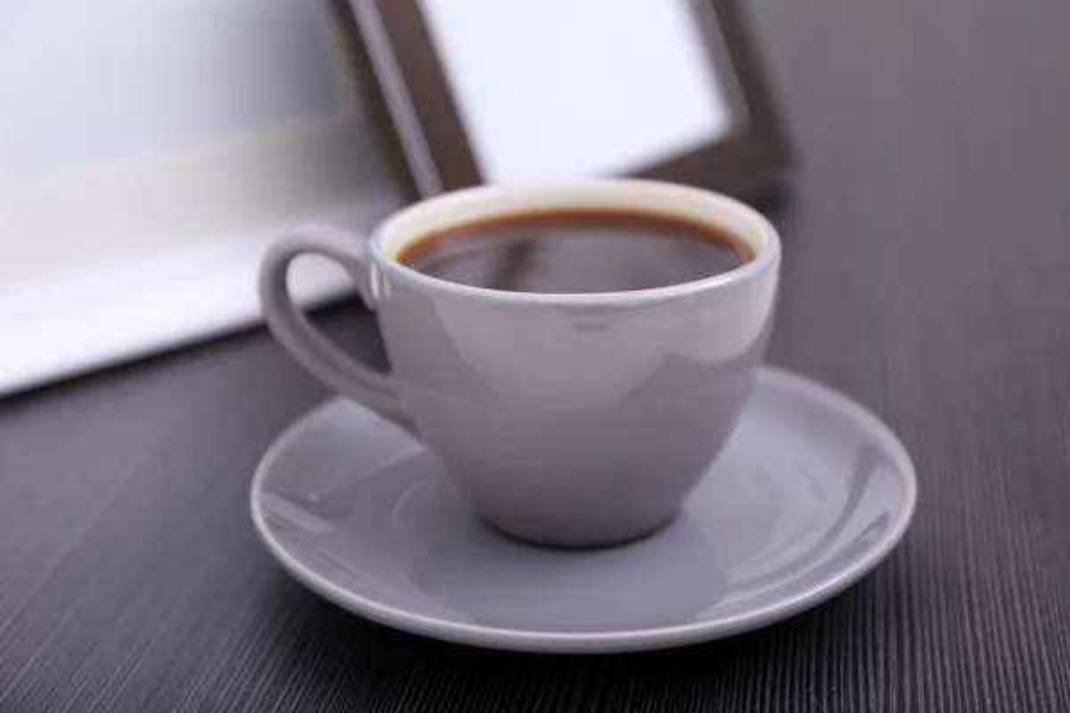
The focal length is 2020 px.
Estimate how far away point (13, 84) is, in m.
0.527
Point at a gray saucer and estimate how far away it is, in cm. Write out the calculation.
Pixel: (594, 599)
Endpoints: (268, 546), (910, 514)
Apparent size = sqrt((910 - 268)^2 + (546 - 514)^2) = 643 px
True size: about 13.9 cm
Distance = focal length * true size / apparent size = 2020 * 13.9 / 643 = 43.7 cm
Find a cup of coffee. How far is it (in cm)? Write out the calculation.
Pixel: (557, 343)
Endpoints: (264, 314), (760, 360)
Apparent size = sqrt((760 - 264)^2 + (360 - 314)^2) = 498 px
True size: about 10.6 cm
Distance = focal length * true size / apparent size = 2020 * 10.6 / 498 = 43.0 cm
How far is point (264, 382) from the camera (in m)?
0.527
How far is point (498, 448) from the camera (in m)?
0.427
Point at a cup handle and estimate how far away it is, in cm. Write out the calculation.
Pixel: (307, 334)
Endpoints: (288, 232), (411, 430)
Apparent size = sqrt((411 - 288)^2 + (430 - 232)^2) = 233 px
True size: about 5.3 cm
Distance = focal length * true size / apparent size = 2020 * 5.3 / 233 = 45.9 cm
